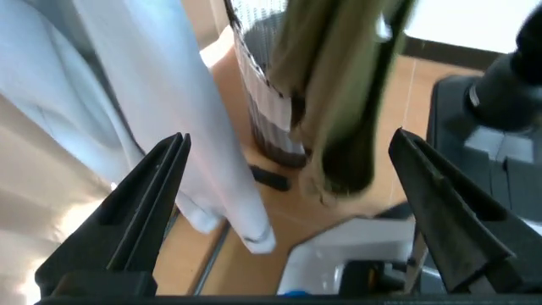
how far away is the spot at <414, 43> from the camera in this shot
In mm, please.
1085 mm
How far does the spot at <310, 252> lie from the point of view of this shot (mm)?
572 mm
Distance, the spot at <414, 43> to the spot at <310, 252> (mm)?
964 mm
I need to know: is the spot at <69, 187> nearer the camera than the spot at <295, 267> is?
nope
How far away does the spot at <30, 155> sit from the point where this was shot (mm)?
579 mm
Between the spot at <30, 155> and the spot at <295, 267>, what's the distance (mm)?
604 mm
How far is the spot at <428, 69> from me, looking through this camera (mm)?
1092 mm
